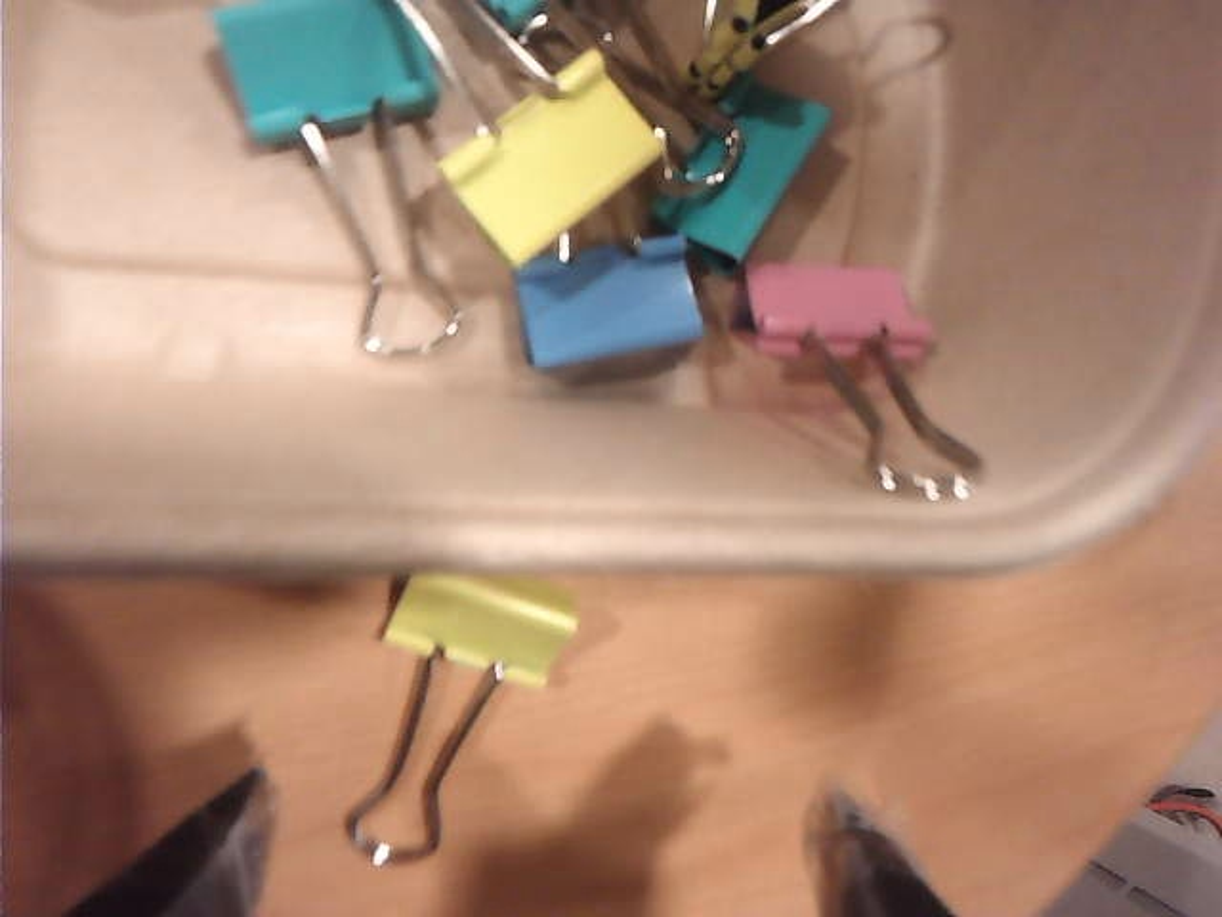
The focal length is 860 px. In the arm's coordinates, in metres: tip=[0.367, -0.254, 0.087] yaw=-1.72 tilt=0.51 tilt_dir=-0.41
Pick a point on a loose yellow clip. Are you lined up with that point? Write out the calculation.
Loose yellow clip: pixel (476, 627)
Spot straight below the gripper: (528, 694)
Offset right in the picture ~ -0.009 m
Offset up in the picture ~ 0.011 m
Picture right, in the arm's axes = (cos(yaw), sin(yaw)) = (cos(-1.72), sin(-1.72)) = (-0.149, -0.989)
Picture up, in the arm's axes = (-sin(yaw), cos(yaw)) = (0.989, -0.149)
Move = offset right * picture right + offset up * picture up = -0.009 * (-0.149, -0.989) + 0.011 * (0.989, -0.149) = (0.012, 0.007) m
New position = tip + move = (0.367, -0.254) + (0.012, 0.007) = (0.379, -0.247) m
Distance to move = sqrt(0.012**2 + 0.007**2) = 0.014 m
Lined up (within 0.02 m)? 0.014 < 0.02, so yes
